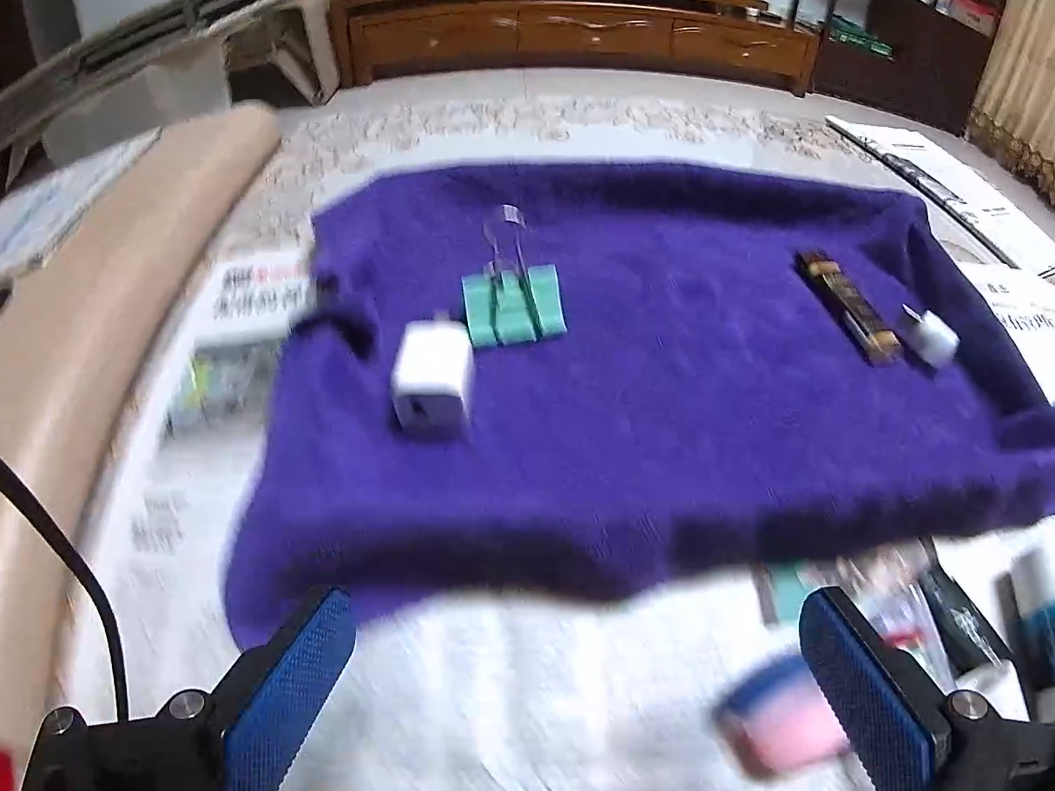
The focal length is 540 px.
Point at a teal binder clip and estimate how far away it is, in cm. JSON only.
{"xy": [513, 305], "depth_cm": 22.0}
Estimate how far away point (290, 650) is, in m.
0.079
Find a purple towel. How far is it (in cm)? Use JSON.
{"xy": [656, 392], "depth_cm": 21.3}
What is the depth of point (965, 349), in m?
0.237
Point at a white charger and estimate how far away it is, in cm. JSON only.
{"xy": [432, 383], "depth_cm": 17.8}
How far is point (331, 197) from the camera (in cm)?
30.7
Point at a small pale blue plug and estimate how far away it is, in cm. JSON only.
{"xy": [927, 335], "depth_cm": 22.8}
